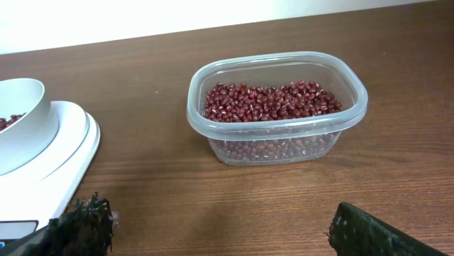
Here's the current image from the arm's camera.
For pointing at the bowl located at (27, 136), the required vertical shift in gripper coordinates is down.
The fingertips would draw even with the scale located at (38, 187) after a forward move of 0.108 meters.
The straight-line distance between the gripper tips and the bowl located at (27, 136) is 0.224 meters.
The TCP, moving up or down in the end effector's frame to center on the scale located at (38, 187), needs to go 0.076 meters down.
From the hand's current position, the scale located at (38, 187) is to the left.
